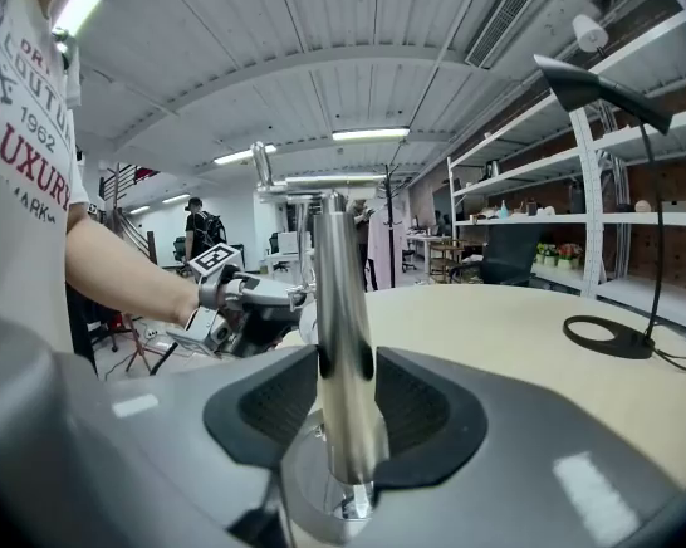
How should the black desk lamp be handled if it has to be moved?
Hold it steady and mind its cord.
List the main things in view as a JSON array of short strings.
["metal cylinder", "gripper jaws", "table", "desk lamp", "shelves", "person in a printed T-shirt", "person with a backpack", "potted flowers", "ceiling lights"]
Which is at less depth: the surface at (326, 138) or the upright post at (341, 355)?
upright post at (341, 355)
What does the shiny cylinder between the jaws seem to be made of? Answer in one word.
Metal
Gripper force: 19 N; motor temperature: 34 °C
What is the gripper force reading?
It reads 19 N.
